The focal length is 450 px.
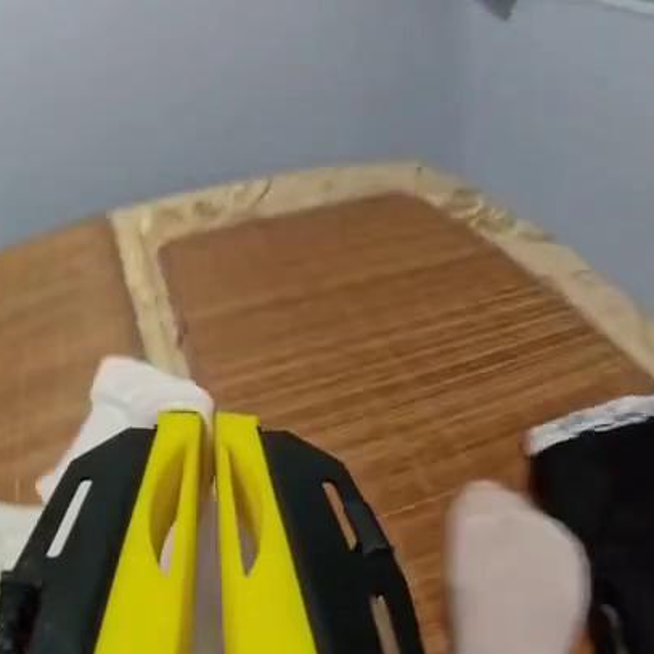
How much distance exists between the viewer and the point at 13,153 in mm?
1368

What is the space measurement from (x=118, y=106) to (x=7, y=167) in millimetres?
478

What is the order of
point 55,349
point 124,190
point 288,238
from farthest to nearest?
point 124,190, point 288,238, point 55,349

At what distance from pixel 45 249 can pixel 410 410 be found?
39.71 inches

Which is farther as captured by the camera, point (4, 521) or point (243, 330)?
point (243, 330)

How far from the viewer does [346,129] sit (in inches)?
68.68

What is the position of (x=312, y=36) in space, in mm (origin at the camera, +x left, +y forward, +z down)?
(-5, 1520, -1062)

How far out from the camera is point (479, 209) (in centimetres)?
108.8

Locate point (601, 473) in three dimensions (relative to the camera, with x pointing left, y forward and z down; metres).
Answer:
(-0.301, 0.429, 0.134)

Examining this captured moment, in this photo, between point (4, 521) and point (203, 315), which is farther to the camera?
point (203, 315)

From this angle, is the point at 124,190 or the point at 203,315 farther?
the point at 124,190

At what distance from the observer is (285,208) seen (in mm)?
1090

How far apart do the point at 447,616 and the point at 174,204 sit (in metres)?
1.108

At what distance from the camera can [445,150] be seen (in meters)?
1.905

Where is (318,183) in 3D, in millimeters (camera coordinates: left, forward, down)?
(11, 1202, -380)

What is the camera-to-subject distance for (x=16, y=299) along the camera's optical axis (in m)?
0.857

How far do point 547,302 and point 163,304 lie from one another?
69.2 centimetres

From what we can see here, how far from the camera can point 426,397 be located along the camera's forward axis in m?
0.605

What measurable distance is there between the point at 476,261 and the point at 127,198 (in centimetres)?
130.8

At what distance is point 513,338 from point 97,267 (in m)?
0.847

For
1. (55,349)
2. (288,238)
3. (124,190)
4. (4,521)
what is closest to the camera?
(4,521)

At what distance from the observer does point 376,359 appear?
666 millimetres

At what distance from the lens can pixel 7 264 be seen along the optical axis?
1.008 meters
